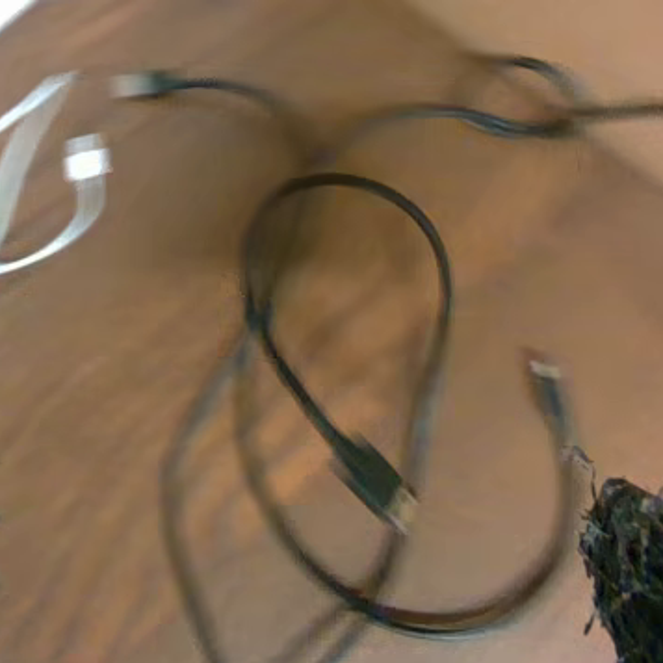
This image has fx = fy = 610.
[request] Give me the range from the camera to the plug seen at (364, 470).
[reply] 28.7 cm.
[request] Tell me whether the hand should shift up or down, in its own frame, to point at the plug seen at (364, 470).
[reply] It's down.
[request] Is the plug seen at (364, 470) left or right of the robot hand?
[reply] I'd say right.
